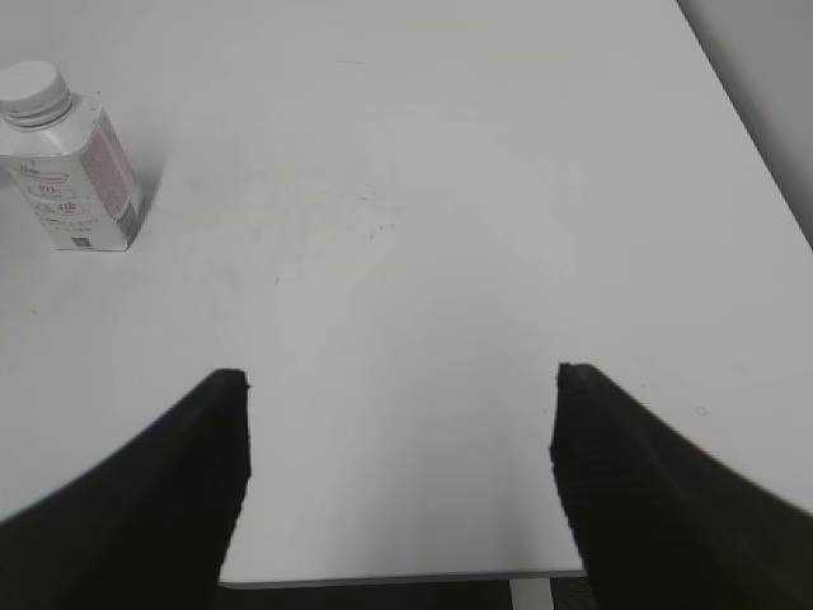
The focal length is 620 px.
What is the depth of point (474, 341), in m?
0.40
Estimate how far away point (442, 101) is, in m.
0.55
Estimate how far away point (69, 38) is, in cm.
59.9
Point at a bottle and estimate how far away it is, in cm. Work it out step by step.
Location: (75, 165)
Opposite edges: (17, 63), (106, 251)
Span in the image = √((106 − 17)² + (251 − 63)²) = 208 px
Real span ≈ 12.9 cm
Depth = focal length × real span ÷ span in the image = 620 × 12.9 ÷ 208 = 38.5 cm
